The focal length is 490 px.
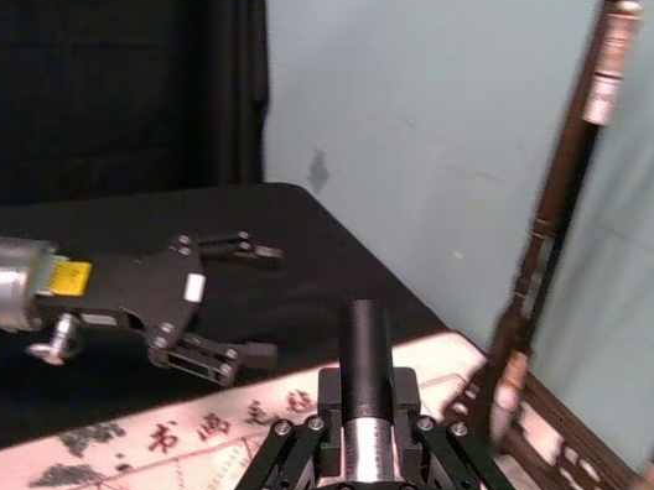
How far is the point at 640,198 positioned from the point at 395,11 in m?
0.33

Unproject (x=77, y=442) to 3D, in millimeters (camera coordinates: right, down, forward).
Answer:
(-179, 142, 358)

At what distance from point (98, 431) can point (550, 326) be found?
14.33 inches

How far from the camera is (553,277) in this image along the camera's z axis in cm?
25.8

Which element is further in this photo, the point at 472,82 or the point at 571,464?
the point at 472,82

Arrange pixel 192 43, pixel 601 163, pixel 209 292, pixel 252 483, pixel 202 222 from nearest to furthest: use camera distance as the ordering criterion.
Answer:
pixel 252 483 < pixel 601 163 < pixel 209 292 < pixel 202 222 < pixel 192 43

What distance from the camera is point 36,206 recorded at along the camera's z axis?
66.2 centimetres

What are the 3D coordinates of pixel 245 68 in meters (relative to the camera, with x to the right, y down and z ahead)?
(-0.145, -0.317, 0.869)

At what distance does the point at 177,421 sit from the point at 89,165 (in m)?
0.60

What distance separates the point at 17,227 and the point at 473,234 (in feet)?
1.78

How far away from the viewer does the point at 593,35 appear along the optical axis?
0.698 ft

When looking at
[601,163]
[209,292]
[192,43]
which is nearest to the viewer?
[601,163]

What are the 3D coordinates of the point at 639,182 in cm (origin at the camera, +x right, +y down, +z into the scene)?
(21.0, -4.2, 31.8)

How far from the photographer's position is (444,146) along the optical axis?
0.49 metres

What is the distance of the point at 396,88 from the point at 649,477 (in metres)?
0.44

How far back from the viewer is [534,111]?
0.38 metres

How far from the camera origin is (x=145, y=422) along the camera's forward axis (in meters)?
0.38

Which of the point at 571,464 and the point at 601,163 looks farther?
the point at 601,163

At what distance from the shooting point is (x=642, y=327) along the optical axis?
332 mm

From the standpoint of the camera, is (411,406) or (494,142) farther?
(494,142)

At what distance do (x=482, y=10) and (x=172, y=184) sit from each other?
68.1 cm

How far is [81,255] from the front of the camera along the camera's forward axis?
318 millimetres

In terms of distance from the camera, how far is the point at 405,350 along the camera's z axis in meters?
0.47
